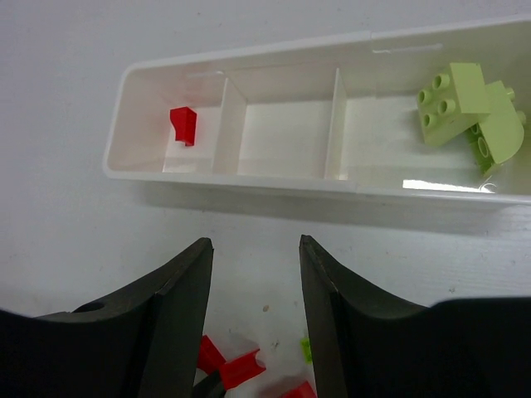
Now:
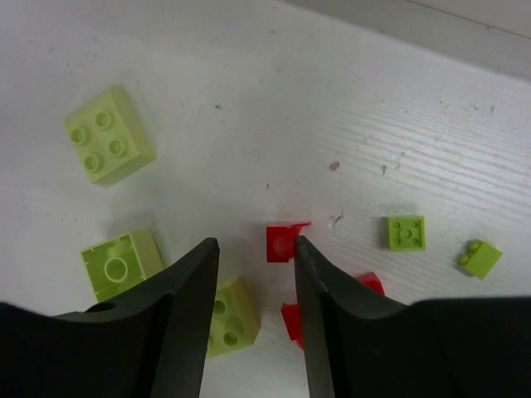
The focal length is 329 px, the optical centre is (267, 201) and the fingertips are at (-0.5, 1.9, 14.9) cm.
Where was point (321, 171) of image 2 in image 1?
[258, 312]
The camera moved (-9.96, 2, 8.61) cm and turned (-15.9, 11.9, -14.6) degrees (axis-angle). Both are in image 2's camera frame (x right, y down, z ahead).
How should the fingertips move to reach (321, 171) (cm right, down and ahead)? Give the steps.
Same point in image 1: (258, 312)
Lens distortion: small
Without the rotation = (258, 312) rotated by (15.9, -11.9, 14.6) degrees = (175, 205)
Disparity in x = 175 - 321 = -146 px
Pixels from centre = 175 - 267 = -92 px
Depth = (focal length * move right - pixels from centre * move ahead) / disparity = (329 * (-9.96) - (-92) * 8.61) / (-146) = (-3276.84 - (-792.12)) / (-146) = -2484.72 / (-146) = 17.0 cm
Right of the camera = (x - centre x) * depth / focal length = (321 - 267) * 17.0 / 329 = 2.8 cm
Down from the camera = (y - centre y) * depth / focal length = (171 - 201) * 17.0 / 329 = -1.6 cm
From the fingertips = (right, down, depth) - fingertips = (2.8, -1.6, 17.0) - (-0.5, 1.9, 14.9) = (3.3, -3.5, 2.1) cm
Would the fingertips close on that exact spot? no
